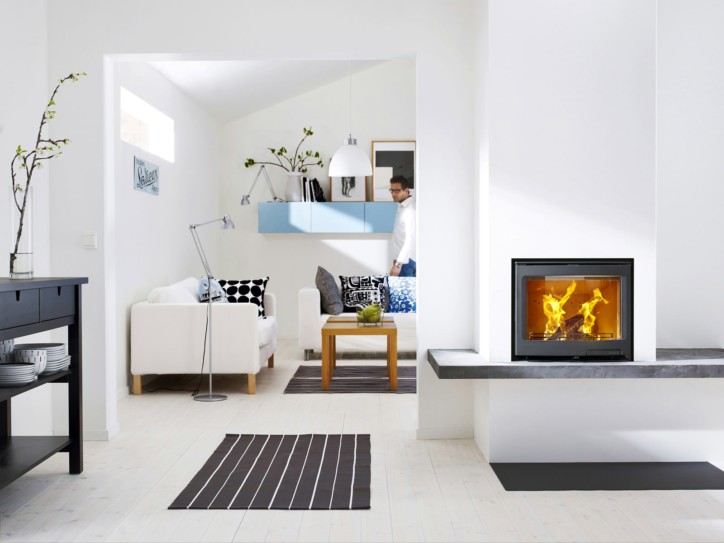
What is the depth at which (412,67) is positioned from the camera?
6980 millimetres

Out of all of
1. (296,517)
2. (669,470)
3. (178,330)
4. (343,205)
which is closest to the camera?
(296,517)

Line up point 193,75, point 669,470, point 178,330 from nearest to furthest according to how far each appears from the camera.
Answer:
point 669,470, point 178,330, point 193,75

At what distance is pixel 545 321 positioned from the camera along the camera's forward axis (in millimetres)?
2875

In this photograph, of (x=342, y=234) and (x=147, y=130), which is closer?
(x=147, y=130)

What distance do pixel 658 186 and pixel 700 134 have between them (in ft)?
1.12

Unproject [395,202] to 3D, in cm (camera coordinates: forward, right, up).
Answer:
(689, 39, 80)

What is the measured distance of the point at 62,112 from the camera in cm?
318

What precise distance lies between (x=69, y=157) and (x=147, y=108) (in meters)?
1.82

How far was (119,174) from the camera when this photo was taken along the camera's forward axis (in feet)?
14.0

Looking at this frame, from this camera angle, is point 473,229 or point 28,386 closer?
point 28,386

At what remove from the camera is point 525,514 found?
2.30 m

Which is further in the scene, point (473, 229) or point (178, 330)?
point (178, 330)

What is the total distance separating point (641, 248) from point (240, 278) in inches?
204

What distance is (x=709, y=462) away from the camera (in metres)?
2.88

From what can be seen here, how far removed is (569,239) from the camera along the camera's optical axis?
112 inches

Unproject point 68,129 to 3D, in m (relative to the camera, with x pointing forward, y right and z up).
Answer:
(3.18, -1.58, 0.77)

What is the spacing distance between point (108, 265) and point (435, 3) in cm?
229

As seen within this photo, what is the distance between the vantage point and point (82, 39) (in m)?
3.17

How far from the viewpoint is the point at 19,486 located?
258cm

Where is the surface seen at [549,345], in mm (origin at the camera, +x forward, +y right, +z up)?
(2830, 897, -355)

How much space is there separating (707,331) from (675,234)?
537 mm

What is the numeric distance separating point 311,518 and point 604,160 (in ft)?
6.83
